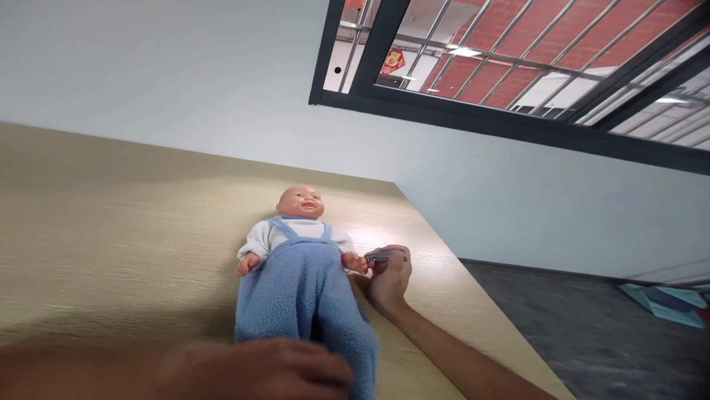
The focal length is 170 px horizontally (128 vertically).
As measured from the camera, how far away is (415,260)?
441mm

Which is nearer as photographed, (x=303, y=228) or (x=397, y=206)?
(x=303, y=228)

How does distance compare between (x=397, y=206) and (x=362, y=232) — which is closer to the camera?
(x=362, y=232)

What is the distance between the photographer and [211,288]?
0.224 m

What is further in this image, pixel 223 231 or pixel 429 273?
pixel 429 273

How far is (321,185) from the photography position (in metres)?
0.602

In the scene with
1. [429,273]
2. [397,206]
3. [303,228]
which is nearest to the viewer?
[303,228]

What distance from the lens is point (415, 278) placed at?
39.5cm

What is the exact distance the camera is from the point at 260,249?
26.4cm

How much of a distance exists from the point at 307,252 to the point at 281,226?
0.088 meters

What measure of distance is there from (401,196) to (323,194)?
1.062 ft

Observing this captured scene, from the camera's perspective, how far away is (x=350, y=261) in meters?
0.292

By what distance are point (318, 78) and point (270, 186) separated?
446mm

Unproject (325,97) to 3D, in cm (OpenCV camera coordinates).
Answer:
(-9.2, -42.7, 53.8)

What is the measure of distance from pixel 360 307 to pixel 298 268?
0.461 feet

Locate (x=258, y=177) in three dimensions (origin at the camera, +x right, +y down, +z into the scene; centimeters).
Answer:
(-30.6, -9.8, 50.1)

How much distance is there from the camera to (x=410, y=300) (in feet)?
1.136

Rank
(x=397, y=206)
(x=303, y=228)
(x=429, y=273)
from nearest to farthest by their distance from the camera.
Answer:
(x=303, y=228), (x=429, y=273), (x=397, y=206)

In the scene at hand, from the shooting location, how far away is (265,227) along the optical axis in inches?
12.13

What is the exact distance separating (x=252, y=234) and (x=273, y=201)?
0.168 meters

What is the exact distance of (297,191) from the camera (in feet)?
1.175

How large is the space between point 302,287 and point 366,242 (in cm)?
23.9

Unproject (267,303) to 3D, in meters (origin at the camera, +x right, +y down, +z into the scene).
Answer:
(-0.097, 0.155, 0.179)
